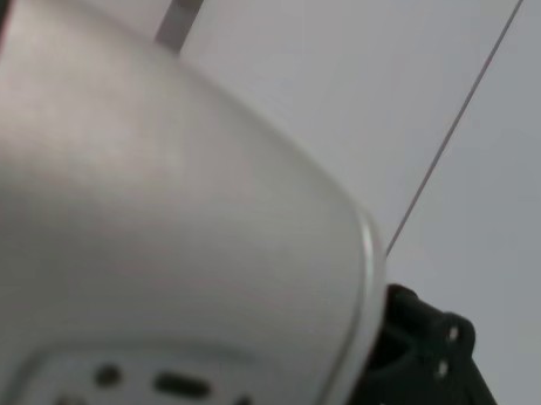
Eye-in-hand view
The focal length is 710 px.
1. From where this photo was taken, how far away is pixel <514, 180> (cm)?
44.4 centimetres.
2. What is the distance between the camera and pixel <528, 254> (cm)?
43.0 centimetres.
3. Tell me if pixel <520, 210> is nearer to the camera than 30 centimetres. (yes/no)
No.
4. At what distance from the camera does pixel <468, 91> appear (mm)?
466 millimetres.
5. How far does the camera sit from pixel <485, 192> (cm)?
45.5 centimetres.
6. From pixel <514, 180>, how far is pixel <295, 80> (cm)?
18.9 centimetres.
